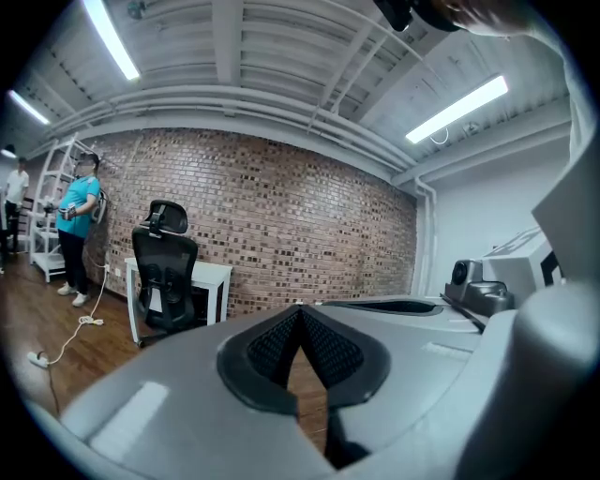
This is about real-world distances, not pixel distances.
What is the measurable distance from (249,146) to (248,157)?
0.15m

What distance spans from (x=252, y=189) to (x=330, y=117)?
1.21 m

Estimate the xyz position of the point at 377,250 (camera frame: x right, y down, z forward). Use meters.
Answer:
(1.162, 0.208, 1.952)

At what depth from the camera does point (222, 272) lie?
115.9 cm

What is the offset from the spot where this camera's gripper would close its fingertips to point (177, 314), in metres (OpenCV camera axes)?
(-0.849, 0.483, 0.608)

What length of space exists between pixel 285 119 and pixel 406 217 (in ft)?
8.15

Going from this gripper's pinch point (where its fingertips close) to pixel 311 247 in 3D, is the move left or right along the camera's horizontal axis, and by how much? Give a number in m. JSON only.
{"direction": "right", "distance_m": 0.135}

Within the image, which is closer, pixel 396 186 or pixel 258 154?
pixel 258 154

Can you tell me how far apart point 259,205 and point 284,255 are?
62.9 centimetres

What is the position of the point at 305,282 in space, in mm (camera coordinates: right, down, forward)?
(65, 546, 1632)

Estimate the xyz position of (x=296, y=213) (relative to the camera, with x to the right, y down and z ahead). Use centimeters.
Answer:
(-3.5, -27.9, 163.9)

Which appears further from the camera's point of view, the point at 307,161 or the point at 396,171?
the point at 396,171

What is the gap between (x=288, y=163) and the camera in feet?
5.37

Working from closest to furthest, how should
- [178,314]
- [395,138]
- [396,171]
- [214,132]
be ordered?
1. [178,314]
2. [214,132]
3. [395,138]
4. [396,171]

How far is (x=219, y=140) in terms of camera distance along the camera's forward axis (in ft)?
4.64

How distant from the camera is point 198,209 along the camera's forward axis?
1.34 m

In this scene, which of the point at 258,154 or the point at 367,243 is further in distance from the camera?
the point at 367,243

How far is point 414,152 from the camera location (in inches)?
71.98

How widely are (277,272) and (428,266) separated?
2331mm

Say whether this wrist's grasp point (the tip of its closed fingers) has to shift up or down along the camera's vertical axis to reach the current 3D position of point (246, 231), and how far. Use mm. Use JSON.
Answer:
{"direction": "up", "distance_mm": 117}

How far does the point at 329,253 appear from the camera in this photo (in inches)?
68.20

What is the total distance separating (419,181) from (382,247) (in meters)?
1.18

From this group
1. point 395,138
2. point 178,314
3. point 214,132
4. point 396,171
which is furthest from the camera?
point 396,171

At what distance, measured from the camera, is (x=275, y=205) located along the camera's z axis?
157.7 centimetres

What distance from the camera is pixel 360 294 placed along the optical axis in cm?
184.4

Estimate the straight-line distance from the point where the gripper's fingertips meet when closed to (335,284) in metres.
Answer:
1.78

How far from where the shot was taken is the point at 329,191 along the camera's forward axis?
177.1cm
